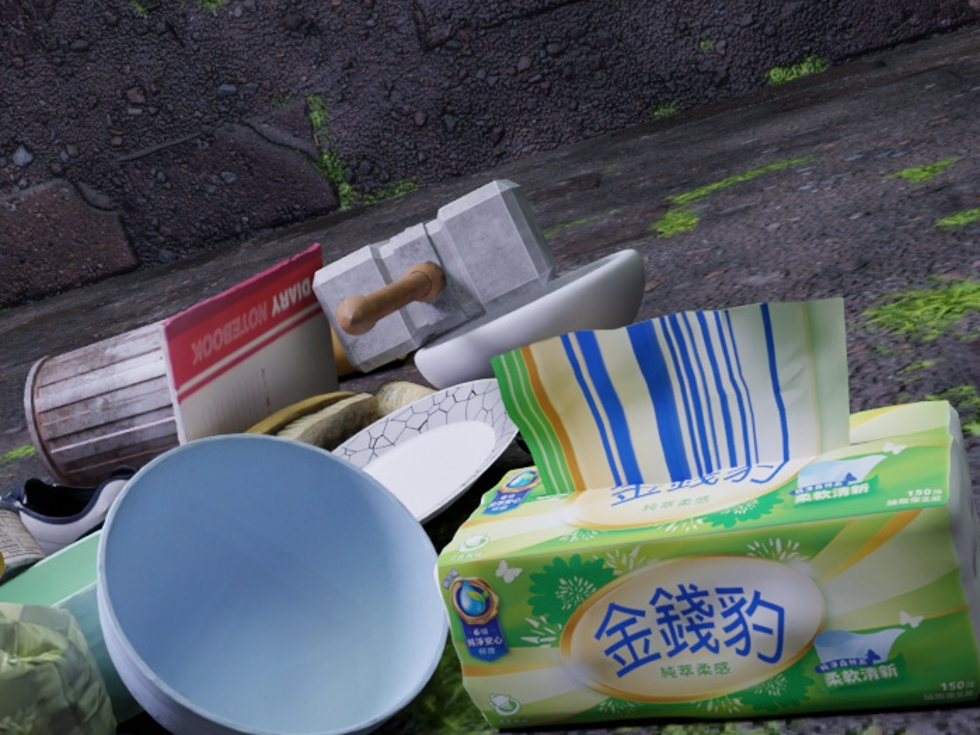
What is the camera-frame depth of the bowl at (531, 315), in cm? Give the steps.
Edge pixels: (417, 370), (646, 275)
Actual span across the line of sight ≈ 17.8 cm
Span in the image = √((646 − 417)² + (370 − 275)²) = 248 px
Focal length ≈ 1290 px
Depth = focal length × actual span / span in the image = 1290 × 17.8 / 248 = 92.6 cm
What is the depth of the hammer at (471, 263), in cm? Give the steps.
Edge pixels: (329, 324), (534, 219)
Actual span across the line of sight ≈ 15.3 cm
Span in the image = √((534 − 329)² + (324 − 219)²) = 230 px
Depth = focal length × actual span / span in the image = 1290 × 15.3 / 230 = 85.8 cm
